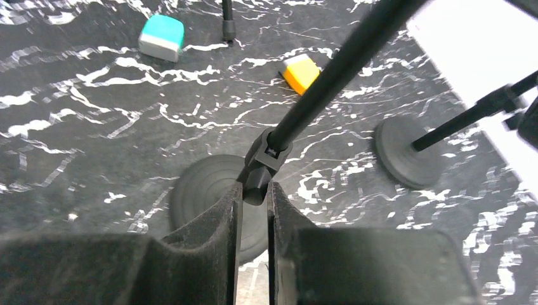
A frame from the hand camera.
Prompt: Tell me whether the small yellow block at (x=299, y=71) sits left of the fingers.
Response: No

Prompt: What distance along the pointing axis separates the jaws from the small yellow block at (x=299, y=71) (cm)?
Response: It's 23.8 cm.

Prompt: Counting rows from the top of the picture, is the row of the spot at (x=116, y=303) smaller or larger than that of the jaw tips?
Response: The row number is larger for the spot at (x=116, y=303).

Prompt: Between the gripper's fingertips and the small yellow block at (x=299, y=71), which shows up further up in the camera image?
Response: The small yellow block at (x=299, y=71) is further up in the camera image.

